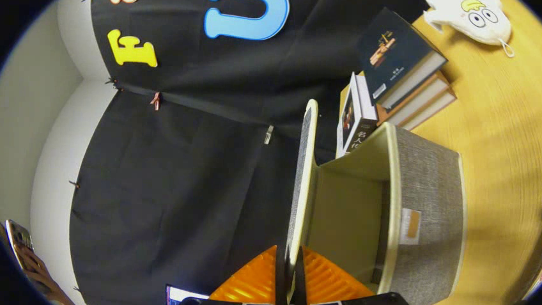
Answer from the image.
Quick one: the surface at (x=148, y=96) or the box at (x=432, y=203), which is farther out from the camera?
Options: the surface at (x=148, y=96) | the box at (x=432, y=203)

the surface at (x=148, y=96)

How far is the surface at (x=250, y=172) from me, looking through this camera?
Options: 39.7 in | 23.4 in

39.7 in

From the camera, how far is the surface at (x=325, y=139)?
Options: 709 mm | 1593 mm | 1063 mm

1063 mm

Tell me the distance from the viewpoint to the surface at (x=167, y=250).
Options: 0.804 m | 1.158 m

0.804 m

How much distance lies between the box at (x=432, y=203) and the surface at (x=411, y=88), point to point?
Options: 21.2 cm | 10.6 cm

21.2 cm

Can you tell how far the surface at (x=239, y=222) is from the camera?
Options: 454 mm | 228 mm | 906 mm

906 mm

